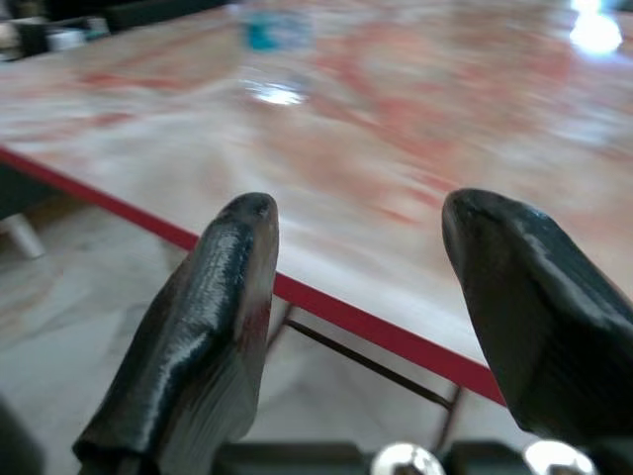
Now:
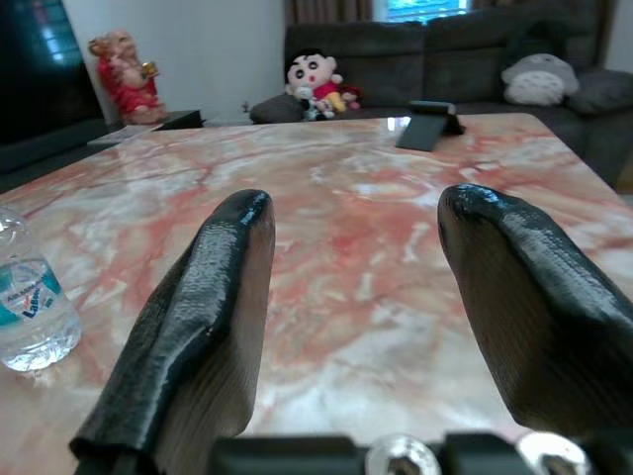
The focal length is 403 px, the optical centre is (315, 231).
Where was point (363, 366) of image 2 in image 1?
[578, 140]
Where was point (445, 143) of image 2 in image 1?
out of view
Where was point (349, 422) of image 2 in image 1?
[567, 165]
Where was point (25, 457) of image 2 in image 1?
[286, 140]
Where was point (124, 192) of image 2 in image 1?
[310, 19]
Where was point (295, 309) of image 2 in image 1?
[502, 100]
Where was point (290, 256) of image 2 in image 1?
[491, 71]
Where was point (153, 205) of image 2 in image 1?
[342, 29]
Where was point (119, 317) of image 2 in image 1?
[334, 86]
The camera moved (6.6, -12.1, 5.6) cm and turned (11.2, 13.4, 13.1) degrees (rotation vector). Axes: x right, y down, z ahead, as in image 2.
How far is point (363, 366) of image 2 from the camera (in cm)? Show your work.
Same point in image 1: (578, 140)
Lens distortion: small
Corrected for the turn = (578, 140) rotated by (-11.2, -13.4, -13.1) degrees = (439, 186)
Shift in y = 186 − 366 = -180 px
Pixels from centre = 186 − 231 = -45 px
Depth = (focal length × move down − pixels from centre × move ahead) ÷ shift = (403 × (-12.1) − (-45) × 5.6) ÷ (-180) = (-4876.3 − (-252)) ÷ (-180) = -4624.3 ÷ (-180) = 25.7 cm
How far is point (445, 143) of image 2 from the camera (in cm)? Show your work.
Same point in image 1: out of view, so can't triangulate
Depth by eye ≈ 63.5 cm
